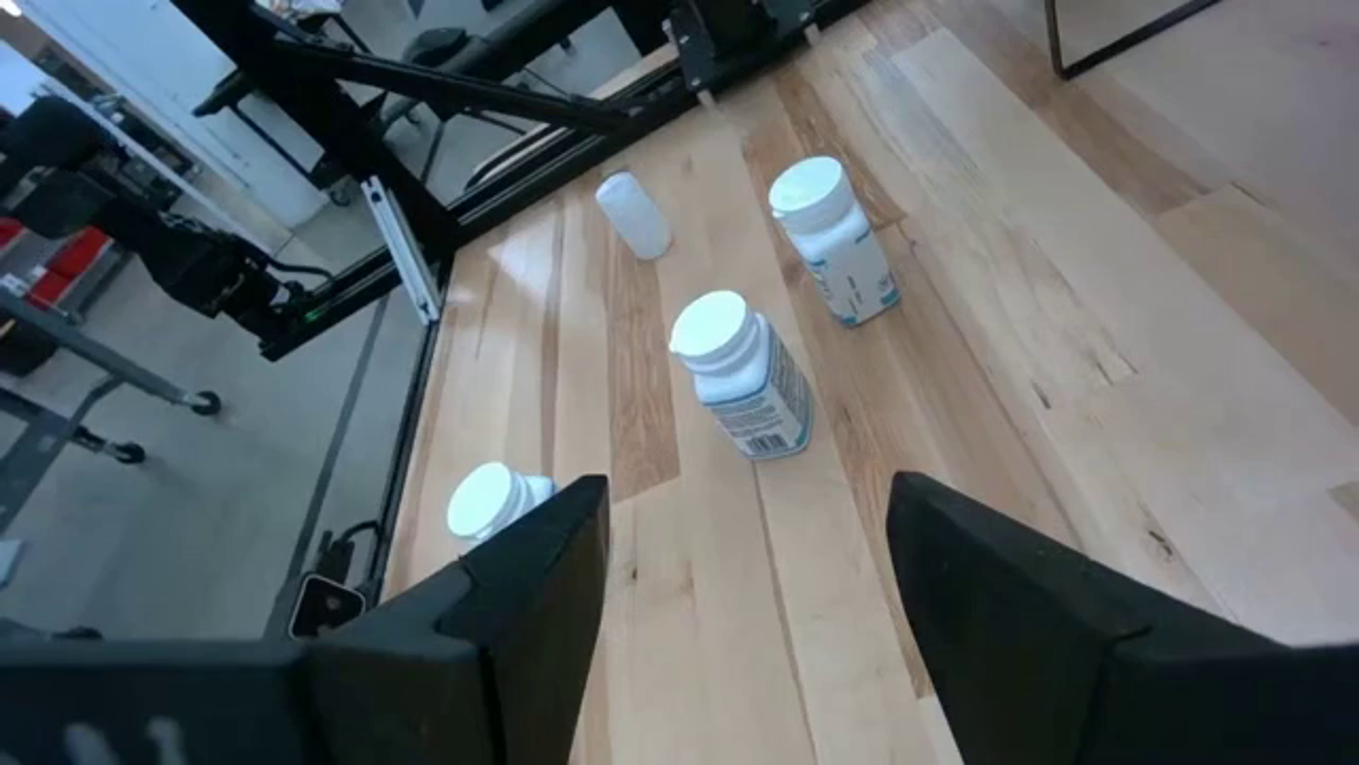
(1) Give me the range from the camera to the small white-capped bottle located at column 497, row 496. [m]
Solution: 0.328 m.
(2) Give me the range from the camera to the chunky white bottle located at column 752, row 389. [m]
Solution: 0.322 m.
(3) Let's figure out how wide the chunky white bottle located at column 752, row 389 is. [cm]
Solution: 4.8 cm.
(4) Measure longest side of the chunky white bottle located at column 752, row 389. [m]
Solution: 0.093 m.
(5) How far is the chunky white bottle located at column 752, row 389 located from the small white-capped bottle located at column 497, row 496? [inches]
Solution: 5.2 in.
